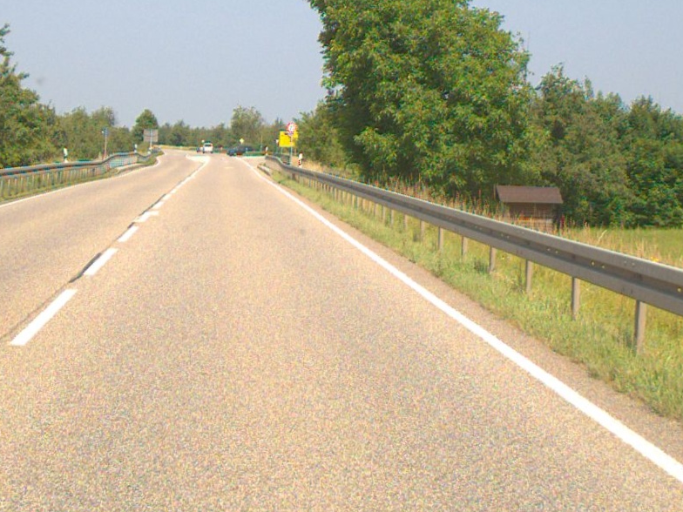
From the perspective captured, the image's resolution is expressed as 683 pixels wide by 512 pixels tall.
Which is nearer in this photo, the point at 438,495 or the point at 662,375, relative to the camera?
the point at 438,495

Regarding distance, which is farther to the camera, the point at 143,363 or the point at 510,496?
the point at 143,363

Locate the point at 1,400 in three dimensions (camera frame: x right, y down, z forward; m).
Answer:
(-2.02, 0.82, 8.31)

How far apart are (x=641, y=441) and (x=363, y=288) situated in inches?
317

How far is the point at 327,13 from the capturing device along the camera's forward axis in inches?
2126

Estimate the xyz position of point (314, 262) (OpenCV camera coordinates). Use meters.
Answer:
(-0.36, 0.08, 18.78)

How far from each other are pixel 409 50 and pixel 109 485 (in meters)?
49.1

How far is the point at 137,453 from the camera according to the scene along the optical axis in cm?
710

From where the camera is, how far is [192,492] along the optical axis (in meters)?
6.32

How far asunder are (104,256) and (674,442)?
12.5m

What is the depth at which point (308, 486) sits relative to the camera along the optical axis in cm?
645

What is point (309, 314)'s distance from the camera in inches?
509

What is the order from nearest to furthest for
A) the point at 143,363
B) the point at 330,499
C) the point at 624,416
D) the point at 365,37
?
the point at 330,499 < the point at 624,416 < the point at 143,363 < the point at 365,37

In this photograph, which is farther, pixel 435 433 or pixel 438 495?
pixel 435 433

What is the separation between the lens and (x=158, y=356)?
10256mm

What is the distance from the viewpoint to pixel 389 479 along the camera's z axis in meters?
6.66

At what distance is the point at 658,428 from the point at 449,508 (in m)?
2.35

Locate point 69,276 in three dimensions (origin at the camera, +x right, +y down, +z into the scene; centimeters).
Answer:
(-316, 23, 1621)

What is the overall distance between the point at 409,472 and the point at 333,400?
1.99 m

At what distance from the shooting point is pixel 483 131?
180 ft

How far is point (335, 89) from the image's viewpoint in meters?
58.6

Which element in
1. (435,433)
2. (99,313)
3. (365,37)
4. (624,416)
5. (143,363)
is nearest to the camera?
(435,433)

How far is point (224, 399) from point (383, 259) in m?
10.8
